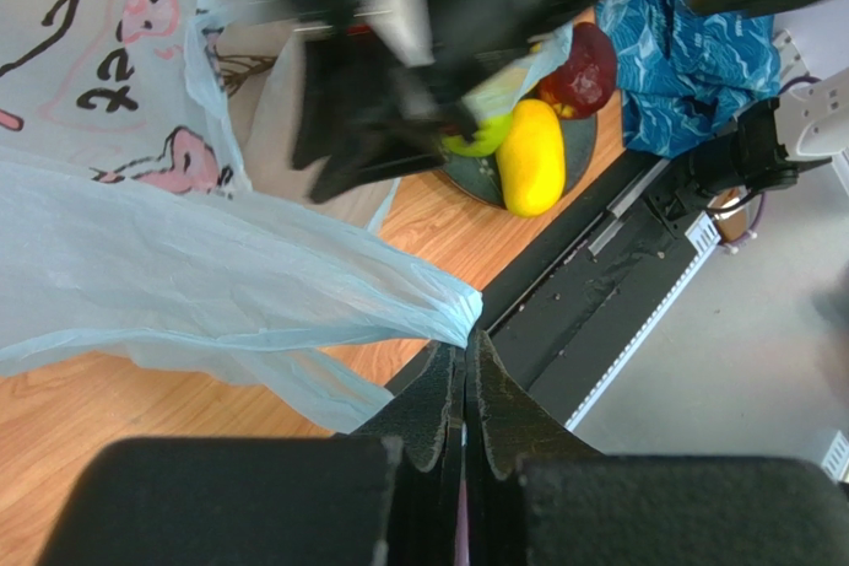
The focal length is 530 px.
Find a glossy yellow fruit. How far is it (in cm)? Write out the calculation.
Position in the image: (531, 163)
Edge pixels: (524, 100), (536, 214)
Span in the image = sqrt((536 - 524)**2 + (214 - 100)**2) = 115 px
Actual span ~ 10.5 cm
Depth = focal length * actual span / span in the image = 530 * 10.5 / 115 = 48.4 cm
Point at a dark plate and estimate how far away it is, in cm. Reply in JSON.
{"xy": [474, 173], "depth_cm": 48.6}
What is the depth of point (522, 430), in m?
0.082
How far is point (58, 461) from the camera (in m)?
0.340
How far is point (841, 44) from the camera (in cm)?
73.3
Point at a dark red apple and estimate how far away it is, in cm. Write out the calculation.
Position in the image: (576, 90)
Edge pixels: (564, 63), (611, 92)
Span in the image = sqrt((611 - 564)**2 + (92 - 63)**2) = 55 px
Actual span ~ 5.2 cm
Depth = focal length * actual span / span in the image = 530 * 5.2 / 55 = 50.1 cm
